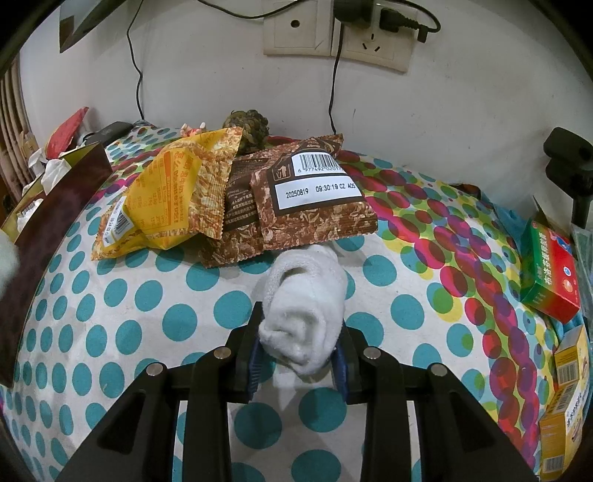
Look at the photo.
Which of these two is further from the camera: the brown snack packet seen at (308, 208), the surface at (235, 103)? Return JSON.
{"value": "surface at (235, 103)"}

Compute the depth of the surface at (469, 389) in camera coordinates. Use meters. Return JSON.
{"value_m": 0.09}

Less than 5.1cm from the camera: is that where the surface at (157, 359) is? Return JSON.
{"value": false}

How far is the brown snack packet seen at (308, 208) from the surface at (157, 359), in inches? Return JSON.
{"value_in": 5}

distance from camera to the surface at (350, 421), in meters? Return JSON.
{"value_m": 0.09}

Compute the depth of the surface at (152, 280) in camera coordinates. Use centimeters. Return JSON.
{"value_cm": 14}

